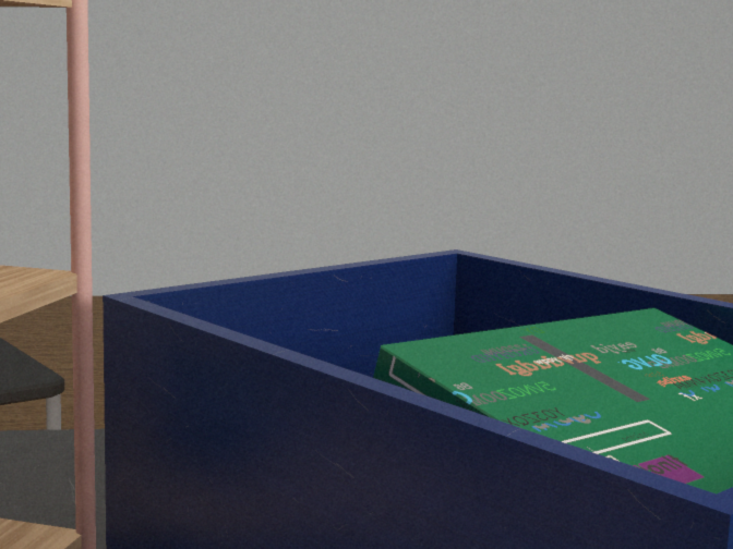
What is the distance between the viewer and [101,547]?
2.314 ft

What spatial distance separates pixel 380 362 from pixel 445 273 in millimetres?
308

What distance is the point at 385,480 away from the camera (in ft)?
1.573

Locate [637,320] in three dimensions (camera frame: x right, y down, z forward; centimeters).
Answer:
(15.6, 2.7, 64.8)

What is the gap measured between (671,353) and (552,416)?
5.66 inches

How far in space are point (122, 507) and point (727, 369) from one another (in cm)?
35.1

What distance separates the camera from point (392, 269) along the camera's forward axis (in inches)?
30.98

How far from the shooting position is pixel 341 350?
767mm

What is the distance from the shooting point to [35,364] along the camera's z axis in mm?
2231

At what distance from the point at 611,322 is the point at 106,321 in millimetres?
290

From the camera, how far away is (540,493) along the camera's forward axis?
16.37 inches

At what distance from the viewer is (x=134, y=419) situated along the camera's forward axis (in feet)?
2.082

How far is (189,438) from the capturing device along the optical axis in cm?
59.3

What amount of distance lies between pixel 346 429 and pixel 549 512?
11.3cm

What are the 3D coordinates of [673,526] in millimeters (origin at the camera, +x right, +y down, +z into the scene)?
(102, 84, 375)

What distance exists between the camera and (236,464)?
1.846 feet

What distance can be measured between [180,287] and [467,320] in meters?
0.243

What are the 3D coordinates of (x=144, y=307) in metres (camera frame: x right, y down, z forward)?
(-0.124, 0.019, 0.619)
